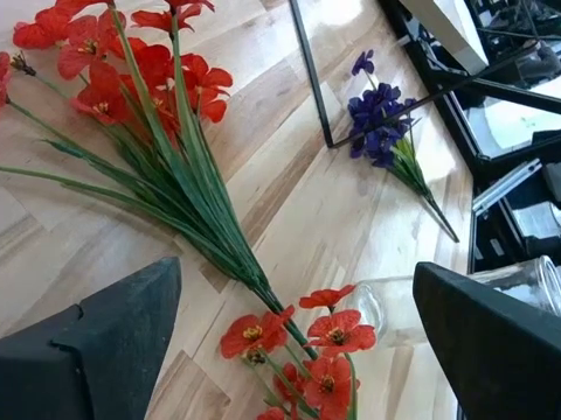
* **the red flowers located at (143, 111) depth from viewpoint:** 19.0 cm
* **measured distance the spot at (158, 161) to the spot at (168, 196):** 2.0 cm
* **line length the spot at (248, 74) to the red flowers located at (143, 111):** 14.5 cm
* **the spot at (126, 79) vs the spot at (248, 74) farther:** the spot at (248, 74)
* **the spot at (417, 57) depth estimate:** 68.9 cm
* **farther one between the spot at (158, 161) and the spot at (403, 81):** the spot at (403, 81)
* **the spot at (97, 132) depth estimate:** 19.7 cm
